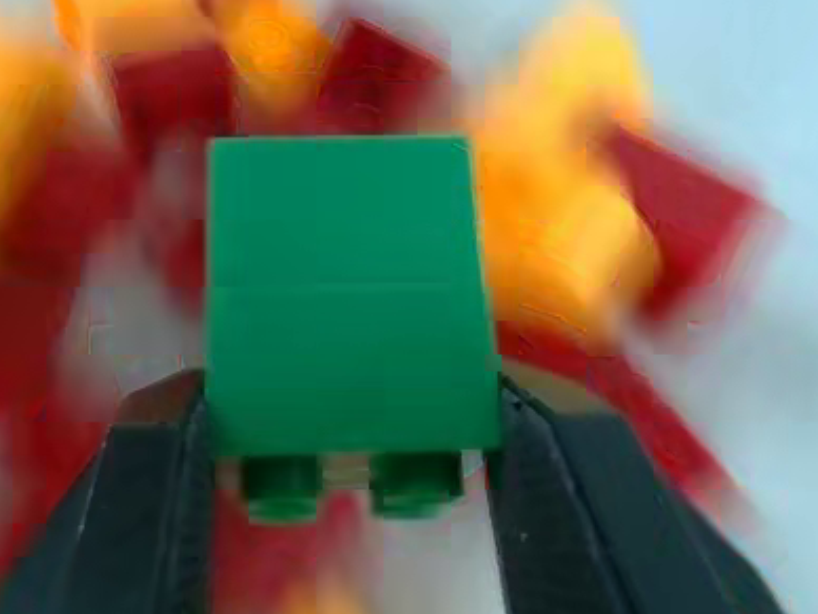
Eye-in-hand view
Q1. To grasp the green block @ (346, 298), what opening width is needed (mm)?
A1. 31 millimetres

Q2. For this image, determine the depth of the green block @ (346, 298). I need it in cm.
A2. 9.1 centimetres

